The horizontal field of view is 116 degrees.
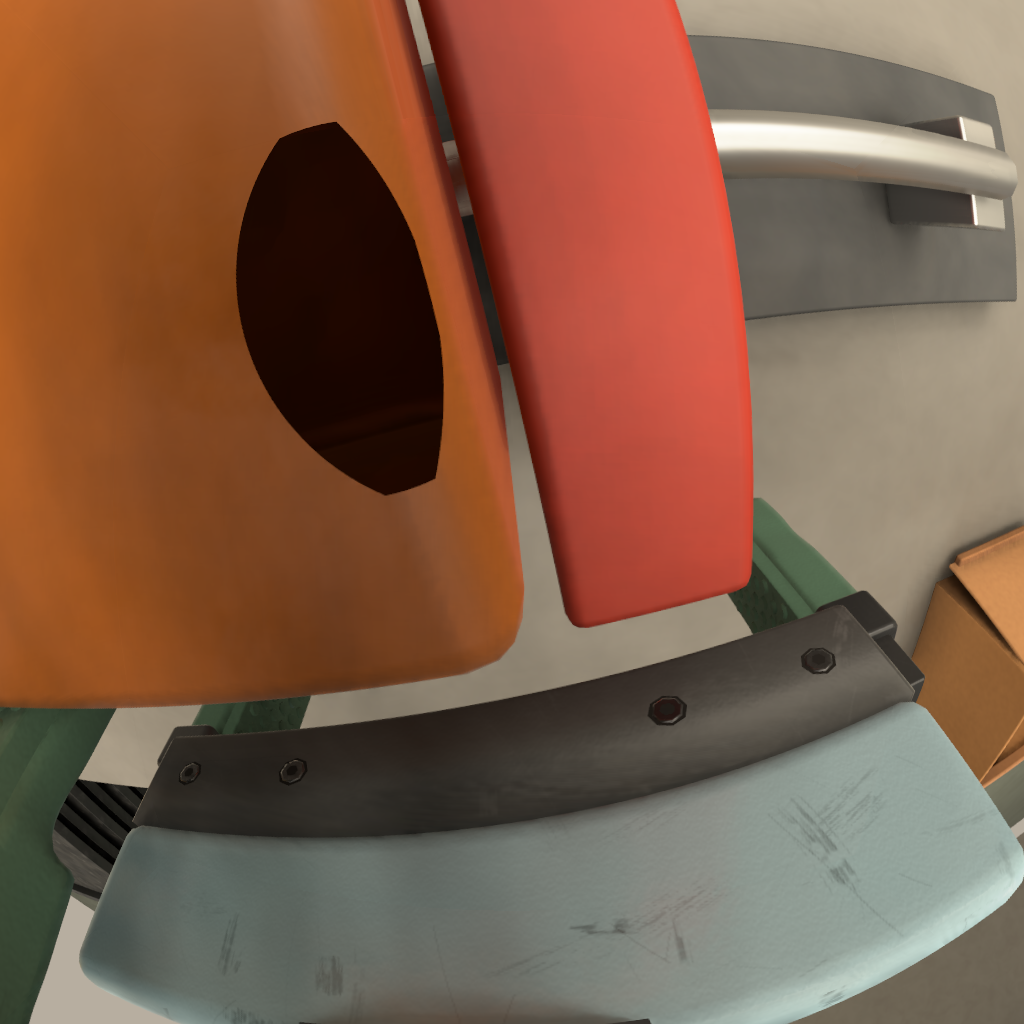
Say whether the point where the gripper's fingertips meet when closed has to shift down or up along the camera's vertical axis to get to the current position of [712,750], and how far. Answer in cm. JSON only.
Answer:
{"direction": "down", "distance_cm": 1.8}

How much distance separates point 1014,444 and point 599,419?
39.3 cm

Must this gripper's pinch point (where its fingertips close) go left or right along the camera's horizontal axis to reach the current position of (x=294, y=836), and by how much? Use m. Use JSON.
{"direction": "left", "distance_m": 0.023}

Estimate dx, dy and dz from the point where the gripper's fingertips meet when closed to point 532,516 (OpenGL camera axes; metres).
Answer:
(0.013, 0.007, -0.083)

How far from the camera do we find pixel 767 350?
0.202m

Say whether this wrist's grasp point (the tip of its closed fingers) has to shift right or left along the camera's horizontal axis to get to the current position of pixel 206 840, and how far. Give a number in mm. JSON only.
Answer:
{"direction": "left", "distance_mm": 36}

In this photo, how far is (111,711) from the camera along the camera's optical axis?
0.142 ft

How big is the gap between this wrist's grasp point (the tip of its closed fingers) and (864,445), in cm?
21.0

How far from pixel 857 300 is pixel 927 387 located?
0.094 meters

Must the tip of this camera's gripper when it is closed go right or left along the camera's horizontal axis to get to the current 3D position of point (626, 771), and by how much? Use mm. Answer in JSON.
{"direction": "right", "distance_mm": 16}

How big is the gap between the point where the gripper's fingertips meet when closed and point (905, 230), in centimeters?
22.4

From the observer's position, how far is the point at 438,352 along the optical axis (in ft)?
0.244

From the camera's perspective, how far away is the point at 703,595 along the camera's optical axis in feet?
0.157

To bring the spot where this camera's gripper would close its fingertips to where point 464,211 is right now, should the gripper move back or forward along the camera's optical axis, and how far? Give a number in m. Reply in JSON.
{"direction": "back", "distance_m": 0.048}

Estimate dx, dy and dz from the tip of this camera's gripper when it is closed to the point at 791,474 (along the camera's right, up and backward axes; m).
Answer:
(0.146, 0.028, -0.078)

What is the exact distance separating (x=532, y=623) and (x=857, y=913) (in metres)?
0.240

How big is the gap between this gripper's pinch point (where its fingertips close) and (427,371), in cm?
8.3

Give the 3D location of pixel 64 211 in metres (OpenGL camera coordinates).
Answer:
(-0.019, 0.013, -0.013)

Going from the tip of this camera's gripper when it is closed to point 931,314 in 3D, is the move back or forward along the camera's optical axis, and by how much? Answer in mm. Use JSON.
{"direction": "forward", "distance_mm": 39}

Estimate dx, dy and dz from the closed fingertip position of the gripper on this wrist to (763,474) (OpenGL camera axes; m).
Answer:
(0.129, 0.027, -0.078)
